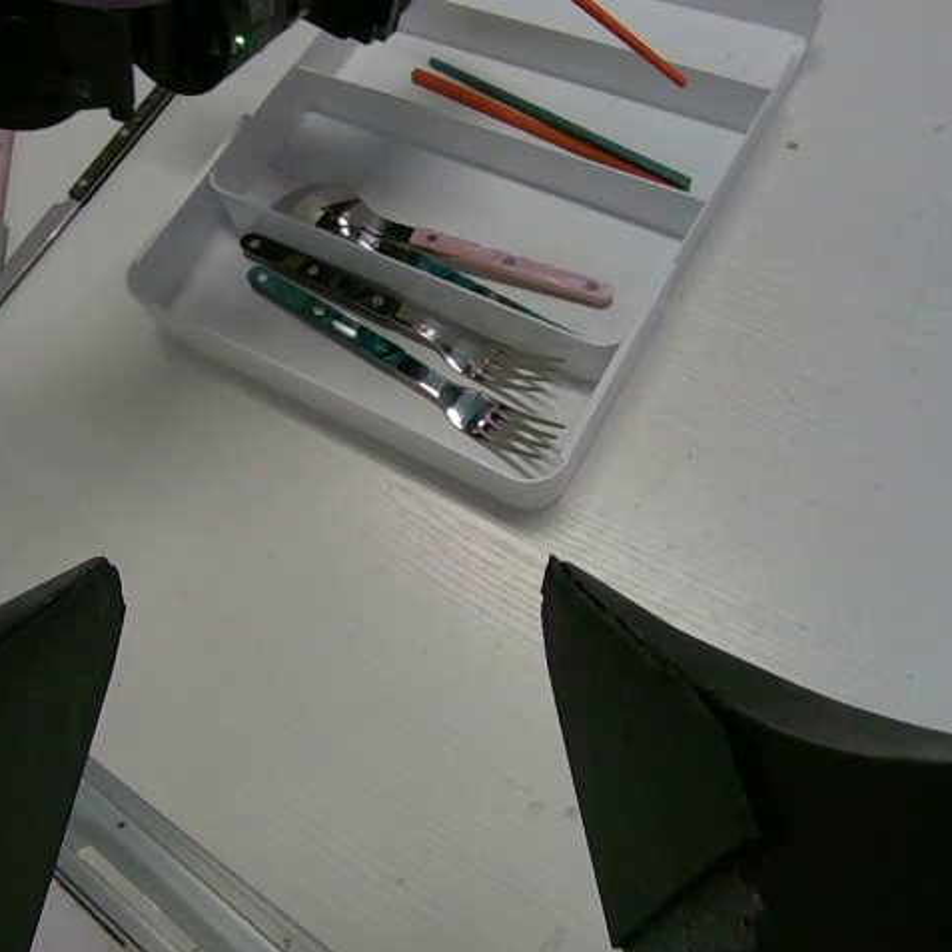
Question: How far off is the pink-handled spoon from the hand's fingertips? (Unit: millimetres)
Answer: 321mm.

Question: Lateral shift needed to align the end effector with the green chopstick? (Unit: millimetres)
Answer: Right: 115mm.

Question: Left/right offset of the tray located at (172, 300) with respect to the end effector? (Unit: millimetres)
Answer: Left: 112mm.

Question: Tell me how much farther the gripper must advance to line up with the green chopstick. (Unit: millimetres)
Answer: 383mm.

